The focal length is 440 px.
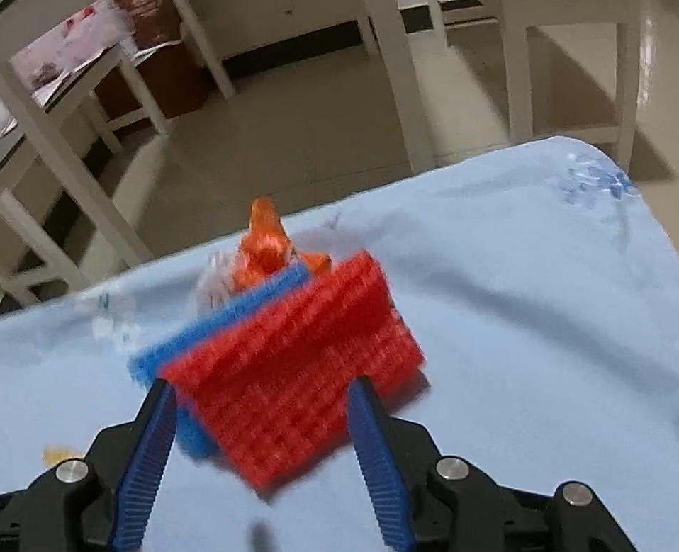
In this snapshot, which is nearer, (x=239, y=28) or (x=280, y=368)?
(x=280, y=368)

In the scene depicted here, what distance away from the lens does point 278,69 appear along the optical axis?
5.547 ft

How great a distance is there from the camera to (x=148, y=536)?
0.157 metres

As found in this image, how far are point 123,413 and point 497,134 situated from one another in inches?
43.74

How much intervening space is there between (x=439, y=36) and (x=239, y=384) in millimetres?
1618

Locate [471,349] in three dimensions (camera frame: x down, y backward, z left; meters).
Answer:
(0.031, -0.179, -0.057)

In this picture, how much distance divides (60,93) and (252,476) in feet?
4.190

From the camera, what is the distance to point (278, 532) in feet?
0.493

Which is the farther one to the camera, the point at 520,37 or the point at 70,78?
the point at 70,78

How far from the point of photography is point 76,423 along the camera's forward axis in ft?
0.676

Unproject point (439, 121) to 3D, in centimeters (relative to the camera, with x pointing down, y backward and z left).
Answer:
(-43.2, -116.6, -29.3)

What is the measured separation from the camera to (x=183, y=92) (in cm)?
157.1

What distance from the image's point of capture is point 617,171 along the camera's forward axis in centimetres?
20.4

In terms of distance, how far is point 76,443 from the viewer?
197 millimetres

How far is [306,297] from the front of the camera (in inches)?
6.06

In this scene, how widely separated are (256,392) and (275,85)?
1.641 meters

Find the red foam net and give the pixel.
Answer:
(304,372)

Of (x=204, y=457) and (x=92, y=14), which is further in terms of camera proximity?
(x=92, y=14)
